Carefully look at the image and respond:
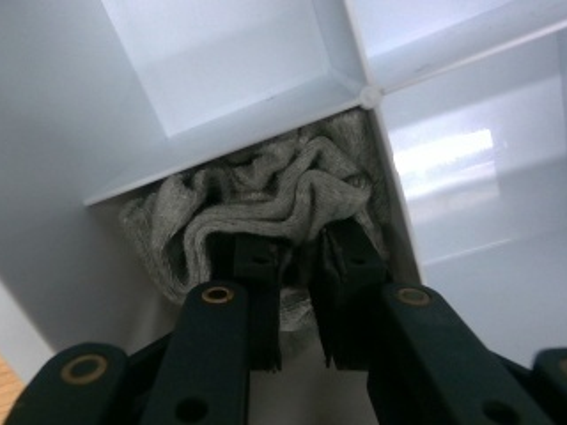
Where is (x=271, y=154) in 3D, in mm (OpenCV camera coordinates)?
(-3, -12, 80)

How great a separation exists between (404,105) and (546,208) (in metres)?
0.060

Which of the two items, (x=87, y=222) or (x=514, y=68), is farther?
(x=514, y=68)

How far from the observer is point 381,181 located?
0.079m

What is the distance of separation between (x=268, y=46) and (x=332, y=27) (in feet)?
0.084

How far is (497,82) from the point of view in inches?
4.53

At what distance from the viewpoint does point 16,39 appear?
0.214ft

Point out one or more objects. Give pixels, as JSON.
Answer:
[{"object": "crumpled grey cloth", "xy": [279, 190]}, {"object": "divider wall", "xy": [225, 133]}]

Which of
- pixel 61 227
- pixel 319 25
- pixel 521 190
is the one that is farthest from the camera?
pixel 521 190

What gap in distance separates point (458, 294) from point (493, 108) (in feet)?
0.194

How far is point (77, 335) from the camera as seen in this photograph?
0.060 metres

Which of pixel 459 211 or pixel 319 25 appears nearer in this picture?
pixel 319 25

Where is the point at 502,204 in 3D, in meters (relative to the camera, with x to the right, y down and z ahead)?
(0.071, -0.003, 0.130)

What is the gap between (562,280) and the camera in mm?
121

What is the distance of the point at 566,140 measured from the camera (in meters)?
0.121

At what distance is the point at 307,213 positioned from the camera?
7.8 centimetres

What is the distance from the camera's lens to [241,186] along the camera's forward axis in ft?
0.271
